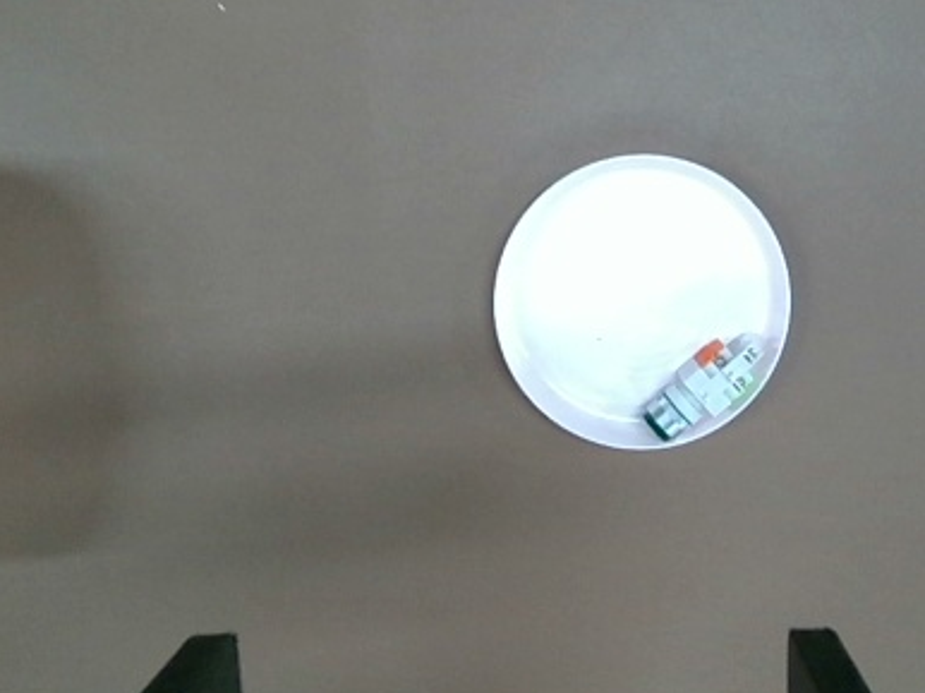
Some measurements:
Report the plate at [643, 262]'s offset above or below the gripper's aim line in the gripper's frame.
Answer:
up: 3.9 cm
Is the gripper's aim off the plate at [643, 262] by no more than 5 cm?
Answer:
no
